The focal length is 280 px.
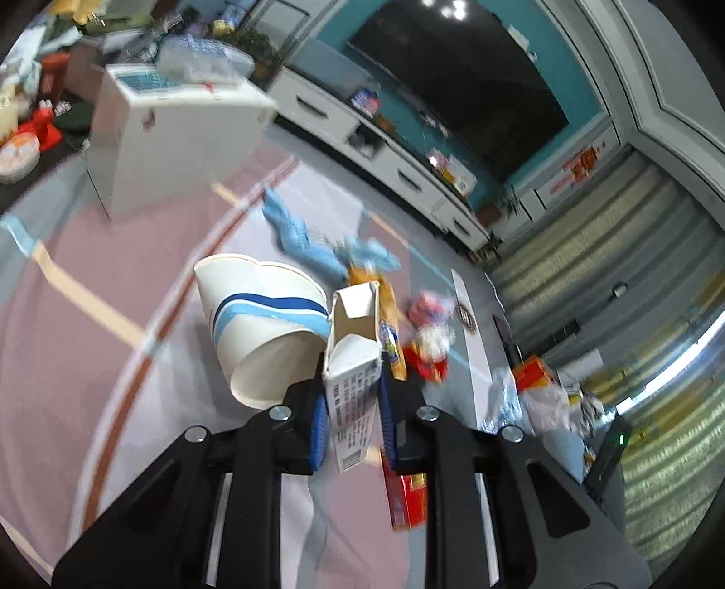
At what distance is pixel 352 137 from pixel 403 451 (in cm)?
190.6

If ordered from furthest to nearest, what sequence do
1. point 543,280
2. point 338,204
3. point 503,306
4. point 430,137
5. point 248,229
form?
1. point 503,306
2. point 543,280
3. point 430,137
4. point 338,204
5. point 248,229

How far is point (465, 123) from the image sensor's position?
5.595ft

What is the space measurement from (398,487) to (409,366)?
13.3 cm

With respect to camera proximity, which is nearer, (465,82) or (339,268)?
(339,268)

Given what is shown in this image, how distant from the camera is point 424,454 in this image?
0.207 ft

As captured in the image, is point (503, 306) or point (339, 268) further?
point (503, 306)

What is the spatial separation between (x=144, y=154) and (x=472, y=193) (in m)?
2.460

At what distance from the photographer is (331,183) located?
49.4cm

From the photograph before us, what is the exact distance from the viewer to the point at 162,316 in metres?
0.180

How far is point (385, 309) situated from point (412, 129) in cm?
199.9

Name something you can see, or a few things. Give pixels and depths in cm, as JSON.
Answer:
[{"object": "white bin", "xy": [167, 132], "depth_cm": 15.9}, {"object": "red packet", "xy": [408, 494], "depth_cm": 20.2}, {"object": "small white carton", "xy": [354, 362], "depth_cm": 9.2}]

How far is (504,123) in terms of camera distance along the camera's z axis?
5.416 ft

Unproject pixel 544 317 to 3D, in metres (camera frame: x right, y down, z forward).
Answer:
(1.704, 0.232, 2.029)

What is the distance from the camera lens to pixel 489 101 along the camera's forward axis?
5.055 feet

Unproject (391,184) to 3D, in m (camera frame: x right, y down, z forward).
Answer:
(0.279, -0.759, 1.863)

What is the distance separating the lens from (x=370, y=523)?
0.599 feet

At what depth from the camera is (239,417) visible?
179 mm
